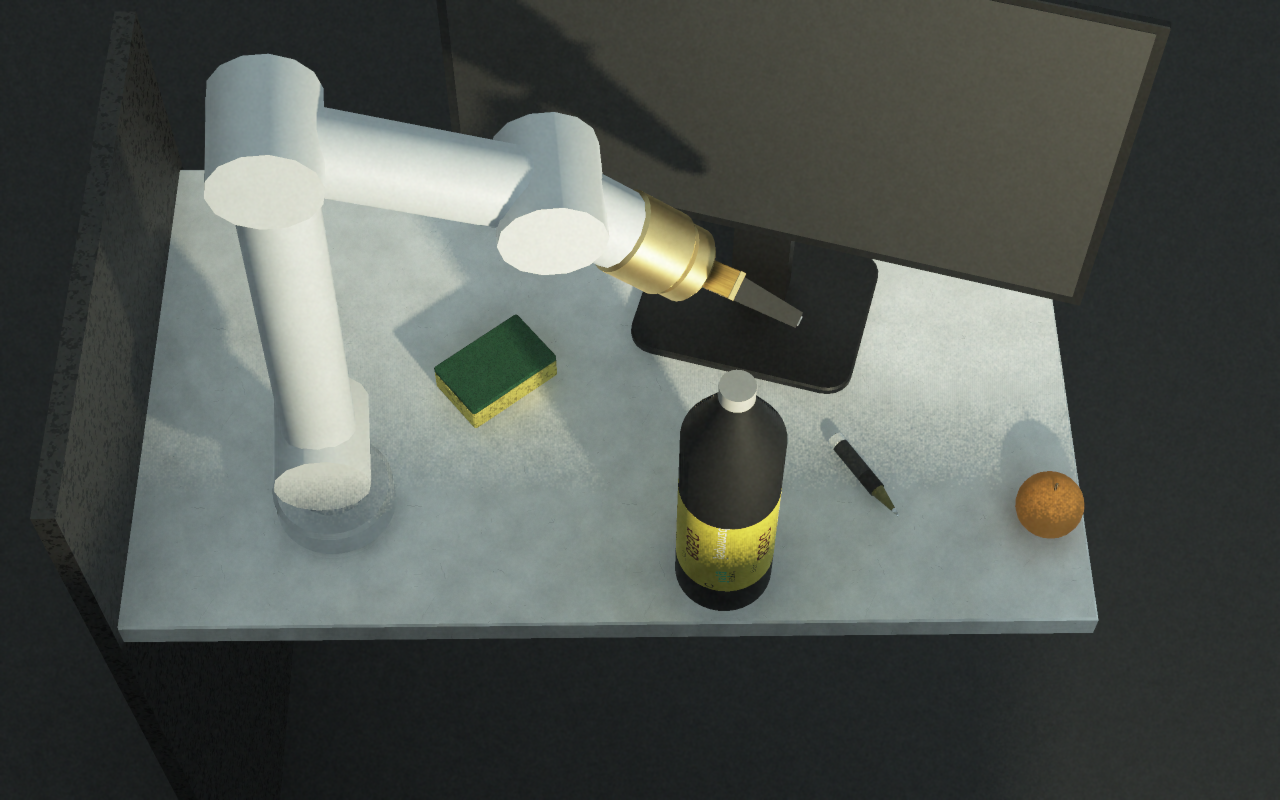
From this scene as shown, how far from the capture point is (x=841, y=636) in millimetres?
2795

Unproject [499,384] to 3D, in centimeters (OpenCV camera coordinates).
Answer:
(-13.3, -1.5, 192.1)

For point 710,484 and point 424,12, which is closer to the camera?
point 710,484

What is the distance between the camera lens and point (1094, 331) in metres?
3.062

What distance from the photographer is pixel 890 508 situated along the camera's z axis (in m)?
1.878

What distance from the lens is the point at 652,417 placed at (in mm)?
1940

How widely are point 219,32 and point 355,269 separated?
4.870 ft

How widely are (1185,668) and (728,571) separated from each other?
1226mm

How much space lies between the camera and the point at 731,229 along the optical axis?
204.5 cm

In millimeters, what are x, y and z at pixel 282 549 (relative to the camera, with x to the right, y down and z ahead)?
(-328, 137, 1864)

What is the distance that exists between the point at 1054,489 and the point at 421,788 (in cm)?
115.7

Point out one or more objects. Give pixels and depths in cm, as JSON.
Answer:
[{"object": "sponge", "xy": [495, 371], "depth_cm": 192.9}, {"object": "bottle", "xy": [729, 495], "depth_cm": 165.1}]

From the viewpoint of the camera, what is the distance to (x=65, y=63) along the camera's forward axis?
3.337 meters

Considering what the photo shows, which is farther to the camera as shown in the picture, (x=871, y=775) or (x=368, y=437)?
(x=871, y=775)

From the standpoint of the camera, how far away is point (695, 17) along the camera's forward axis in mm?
1680

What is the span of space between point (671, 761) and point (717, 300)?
907 mm

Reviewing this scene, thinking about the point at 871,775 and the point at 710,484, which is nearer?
the point at 710,484

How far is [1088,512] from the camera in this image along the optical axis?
9.509 ft
